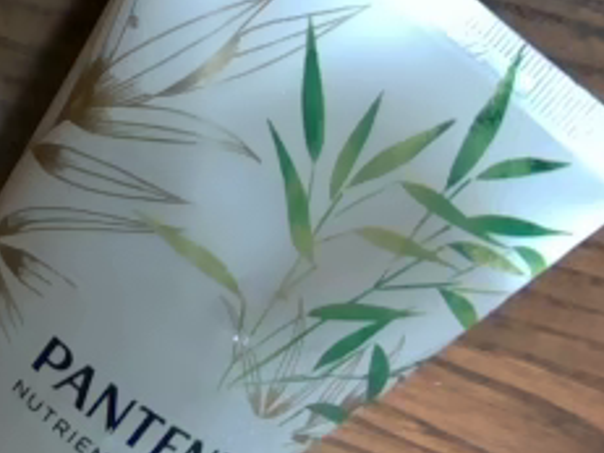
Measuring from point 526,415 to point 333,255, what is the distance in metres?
0.074

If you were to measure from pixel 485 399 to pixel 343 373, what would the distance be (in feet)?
0.187

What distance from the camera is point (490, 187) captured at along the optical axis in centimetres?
11.8

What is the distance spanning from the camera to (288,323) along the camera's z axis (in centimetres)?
11.3

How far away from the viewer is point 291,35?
10.6 cm

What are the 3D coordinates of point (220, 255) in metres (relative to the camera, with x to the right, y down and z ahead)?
(-0.011, 0.004, 0.109)

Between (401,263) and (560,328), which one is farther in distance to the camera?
(560,328)

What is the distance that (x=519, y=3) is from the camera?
12.6 centimetres

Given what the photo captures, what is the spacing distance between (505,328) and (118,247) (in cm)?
7.9

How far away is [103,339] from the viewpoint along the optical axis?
0.108 m

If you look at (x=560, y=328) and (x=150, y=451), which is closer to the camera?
(x=150, y=451)

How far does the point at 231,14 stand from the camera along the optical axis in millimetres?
103

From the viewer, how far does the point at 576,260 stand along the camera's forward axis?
152 mm

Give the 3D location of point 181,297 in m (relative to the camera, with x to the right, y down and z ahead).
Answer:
(-0.016, 0.009, 0.108)

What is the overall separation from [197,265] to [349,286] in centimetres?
2.0

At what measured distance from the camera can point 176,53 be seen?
10.3 cm

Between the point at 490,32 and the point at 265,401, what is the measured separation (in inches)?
2.21

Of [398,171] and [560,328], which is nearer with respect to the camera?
[398,171]

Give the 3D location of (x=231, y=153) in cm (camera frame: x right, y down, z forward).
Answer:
(-0.9, -0.9, 10.7)

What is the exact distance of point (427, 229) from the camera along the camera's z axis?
0.116 meters

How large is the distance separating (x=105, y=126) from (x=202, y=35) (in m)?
0.017
